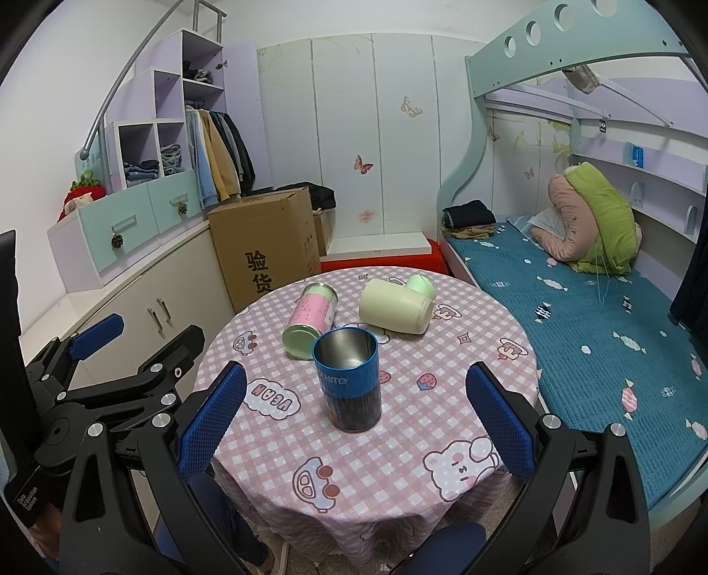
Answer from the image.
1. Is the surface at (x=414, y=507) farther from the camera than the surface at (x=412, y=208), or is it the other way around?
the surface at (x=412, y=208)
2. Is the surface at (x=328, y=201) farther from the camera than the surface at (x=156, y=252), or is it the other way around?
the surface at (x=328, y=201)
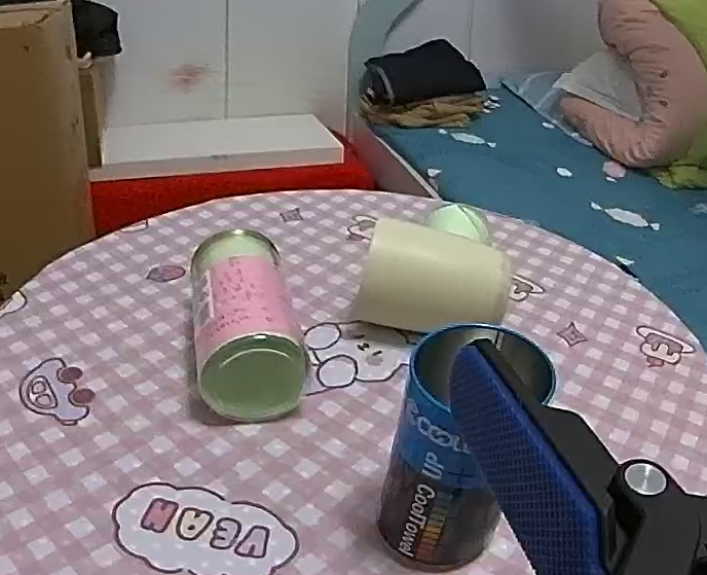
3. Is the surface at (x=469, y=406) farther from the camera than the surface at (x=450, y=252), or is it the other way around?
the surface at (x=450, y=252)
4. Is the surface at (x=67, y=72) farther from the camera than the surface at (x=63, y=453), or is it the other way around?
the surface at (x=67, y=72)
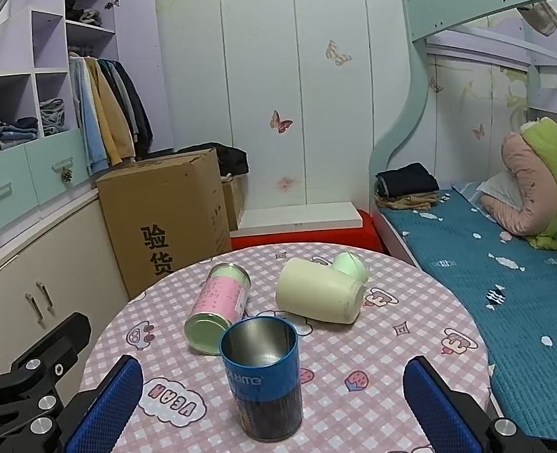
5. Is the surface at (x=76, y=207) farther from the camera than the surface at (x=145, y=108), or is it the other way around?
the surface at (x=145, y=108)
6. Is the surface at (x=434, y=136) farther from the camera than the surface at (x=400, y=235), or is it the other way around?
the surface at (x=434, y=136)
